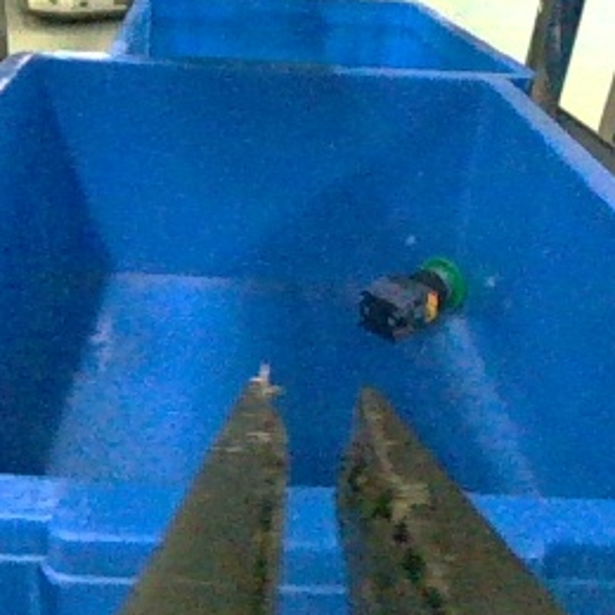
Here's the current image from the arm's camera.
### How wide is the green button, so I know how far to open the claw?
4.1 cm

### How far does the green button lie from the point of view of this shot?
65.1 cm

